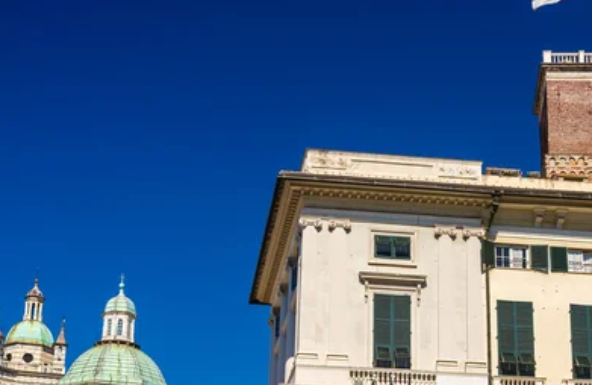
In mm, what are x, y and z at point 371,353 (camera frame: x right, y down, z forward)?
(2557, 5452, 41946)

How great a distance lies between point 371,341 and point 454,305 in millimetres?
3244

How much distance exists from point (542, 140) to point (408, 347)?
2369cm

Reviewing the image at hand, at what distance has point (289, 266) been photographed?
153 ft

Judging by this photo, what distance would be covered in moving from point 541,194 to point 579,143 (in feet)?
51.9

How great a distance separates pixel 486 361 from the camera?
42.4 m

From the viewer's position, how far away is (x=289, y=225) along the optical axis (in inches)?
1817

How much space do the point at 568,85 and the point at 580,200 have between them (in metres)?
17.0

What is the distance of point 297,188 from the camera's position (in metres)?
43.2

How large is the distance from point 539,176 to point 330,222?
1056cm

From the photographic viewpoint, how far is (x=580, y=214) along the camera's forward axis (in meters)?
44.9

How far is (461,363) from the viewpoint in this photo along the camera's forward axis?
4208 cm

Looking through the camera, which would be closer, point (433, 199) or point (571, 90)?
point (433, 199)

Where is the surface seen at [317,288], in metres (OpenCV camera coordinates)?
(0.72, 3.28, 42.37)

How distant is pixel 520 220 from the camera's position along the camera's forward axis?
44.9m

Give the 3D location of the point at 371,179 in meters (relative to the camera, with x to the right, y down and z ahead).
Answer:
(2.63, -0.45, 43.19)

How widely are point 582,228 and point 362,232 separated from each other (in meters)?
8.30

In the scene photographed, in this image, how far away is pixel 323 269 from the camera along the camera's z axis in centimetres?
4269

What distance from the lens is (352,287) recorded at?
140 ft
